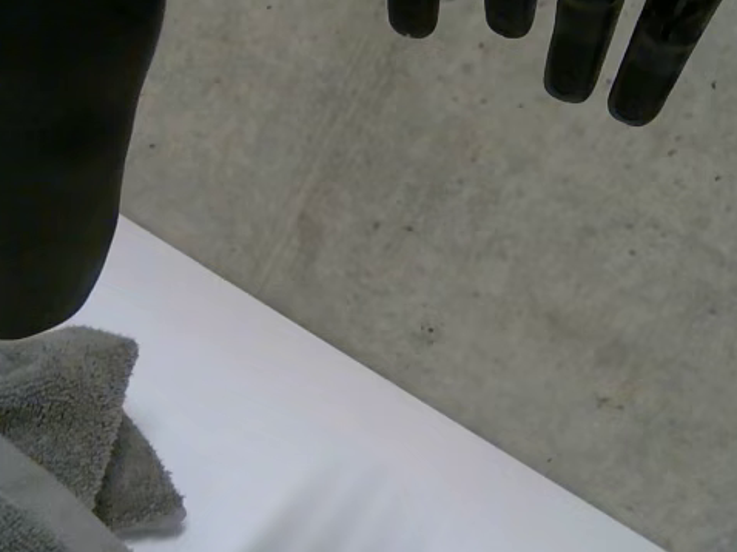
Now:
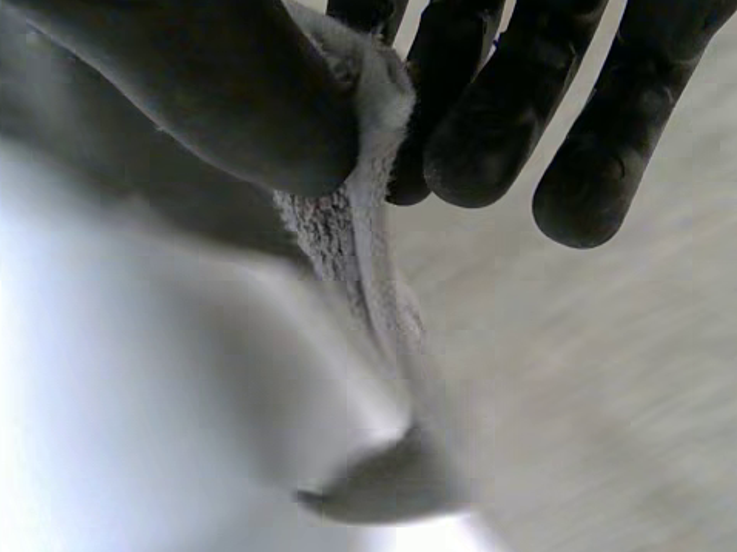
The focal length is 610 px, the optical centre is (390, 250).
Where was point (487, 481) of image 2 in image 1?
[475, 392]
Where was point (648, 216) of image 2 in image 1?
[535, 139]
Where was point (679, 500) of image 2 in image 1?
[622, 348]
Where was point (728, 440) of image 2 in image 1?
[643, 290]
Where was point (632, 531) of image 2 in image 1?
[597, 385]
